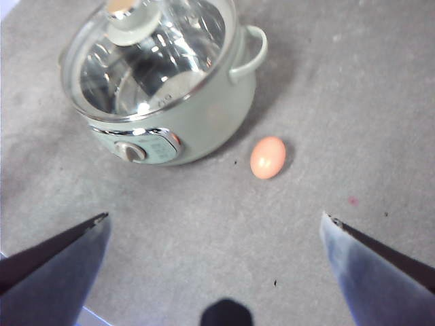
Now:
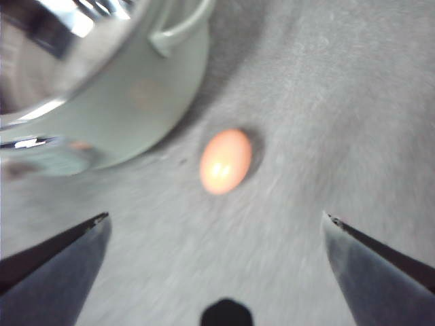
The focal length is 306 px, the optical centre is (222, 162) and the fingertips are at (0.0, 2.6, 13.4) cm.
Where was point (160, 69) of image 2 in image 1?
[229, 93]
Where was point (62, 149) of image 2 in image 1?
[165, 139]
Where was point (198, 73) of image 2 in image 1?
[249, 102]
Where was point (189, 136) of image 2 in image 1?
[240, 145]
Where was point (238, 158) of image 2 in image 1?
[277, 153]
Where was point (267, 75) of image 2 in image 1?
[295, 105]
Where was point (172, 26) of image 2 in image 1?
[240, 66]
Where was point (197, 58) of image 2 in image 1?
[250, 91]
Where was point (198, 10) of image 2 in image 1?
[257, 57]
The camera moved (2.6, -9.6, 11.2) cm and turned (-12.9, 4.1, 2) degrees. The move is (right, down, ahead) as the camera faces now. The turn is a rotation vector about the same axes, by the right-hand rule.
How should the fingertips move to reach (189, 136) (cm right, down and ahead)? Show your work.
In image 1: (240, 145)
Lens distortion: small
Corrected for the turn = (240, 145) rotated by (12.9, -4.1, -2) degrees = (216, 74)
Disparity in y = 74 - 136 = -62 px
Pixels from centre = 74 - 162 = -88 px
Depth = (focal length × move down - pixels from centre × move ahead) / disparity = (306 × (-9.6) - (-88) × 11.2) / (-62) = (-2937.6 - (-985.6)) / (-62) = -1952 / (-62) = 31.5 cm
Right of the camera = (x - centre x) × depth / focal length = (189 - 222) × 31.5 / 306 = -3.4 cm
Down from the camera = (y - centre y) × depth / focal length = (136 - 162) × 31.5 / 306 = -2.7 cm
From the fingertips = (right, down, depth) - fingertips = (-3.4, -2.7, 31.5) - (0.0, 2.6, 13.4) = (-3.4, -5.3, 18.1) cm
Would closing now pinch that exact spot? no
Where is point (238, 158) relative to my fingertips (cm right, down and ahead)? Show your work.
In image 1: (277, 153)
Lens distortion: small
Corrected for the turn = (277, 153) rotated by (12.9, -4.1, -2) degrees = (254, 81)
Disparity in y = 81 - 158 = -77 px
Pixels from centre = 81 - 162 = -81 px
Depth = (focal length × move down - pixels from centre × move ahead) / disparity = (306 × (-9.6) - (-81) × 11.2) / (-77) = (-2937.6 - (-907.2)) / (-77) = -2030.4 / (-77) = 26.4 cm
Right of the camera = (x - centre x) × depth / focal length = (238 - 222) × 26.4 / 306 = 1.4 cm
Down from the camera = (y - centre y) × depth / focal length = (158 - 162) × 26.4 / 306 = -0.3 cm
From the fingertips = (right, down, depth) - fingertips = (1.4, -0.3, 26.4) - (0.0, 2.6, 13.4) = (1.4, -2.9, 13.0) cm
Would closing now pinch that exact spot? no
